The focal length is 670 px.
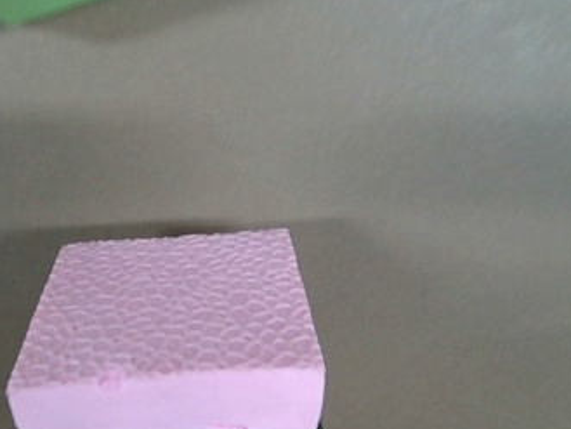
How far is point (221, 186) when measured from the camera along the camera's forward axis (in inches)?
8.50

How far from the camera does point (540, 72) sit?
21.6cm

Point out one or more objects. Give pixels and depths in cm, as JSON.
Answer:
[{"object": "pink block", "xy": [169, 349], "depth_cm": 12.8}]

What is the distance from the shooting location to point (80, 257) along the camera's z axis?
164 millimetres

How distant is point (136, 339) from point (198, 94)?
9.9 cm

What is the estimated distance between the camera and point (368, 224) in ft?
0.731

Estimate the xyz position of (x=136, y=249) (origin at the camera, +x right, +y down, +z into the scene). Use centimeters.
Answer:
(-3.8, 0.9, 16.8)

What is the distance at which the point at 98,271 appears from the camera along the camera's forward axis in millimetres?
157

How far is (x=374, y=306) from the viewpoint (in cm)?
22.9

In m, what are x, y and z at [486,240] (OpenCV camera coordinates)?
(0.065, 0.008, 0.227)

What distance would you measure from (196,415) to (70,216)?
11.0 cm

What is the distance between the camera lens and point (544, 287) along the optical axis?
232 millimetres

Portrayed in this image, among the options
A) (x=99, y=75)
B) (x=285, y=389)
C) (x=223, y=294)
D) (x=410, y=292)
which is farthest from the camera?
(x=410, y=292)

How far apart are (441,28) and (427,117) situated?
27 mm

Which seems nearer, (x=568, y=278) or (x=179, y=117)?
(x=179, y=117)

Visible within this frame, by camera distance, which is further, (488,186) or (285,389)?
(488,186)

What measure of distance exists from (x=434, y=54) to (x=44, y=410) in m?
0.155

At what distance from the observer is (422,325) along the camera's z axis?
0.232 meters
